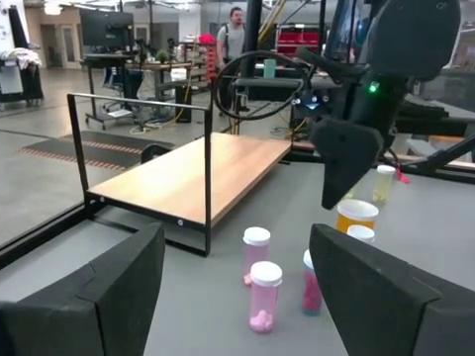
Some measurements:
In the image, to point at the pink bottle seen at 264,270, up or down for the end effector? Answer: Down.
Tell me whether the pink bottle seen at 264,270 sits left of the fingers. Answer: No.
Forward distance along the approach axis, fingertips to the pink bottle seen at 264,270 (cm)? Answer: 13.8 cm.
